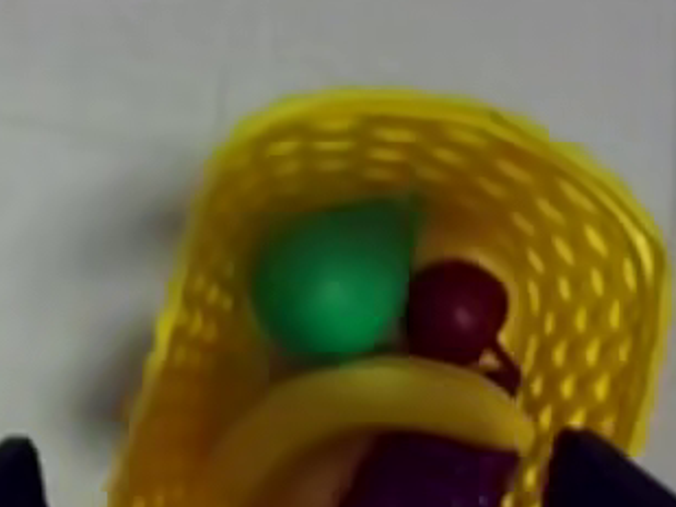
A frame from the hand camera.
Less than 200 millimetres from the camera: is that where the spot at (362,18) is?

No.

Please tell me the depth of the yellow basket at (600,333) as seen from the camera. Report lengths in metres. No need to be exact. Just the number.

0.34

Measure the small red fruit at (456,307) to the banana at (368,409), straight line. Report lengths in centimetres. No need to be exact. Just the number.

5

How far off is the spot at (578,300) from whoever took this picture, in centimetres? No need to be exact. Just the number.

35

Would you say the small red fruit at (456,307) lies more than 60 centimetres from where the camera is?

No.

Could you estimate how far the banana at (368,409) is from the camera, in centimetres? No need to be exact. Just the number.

33

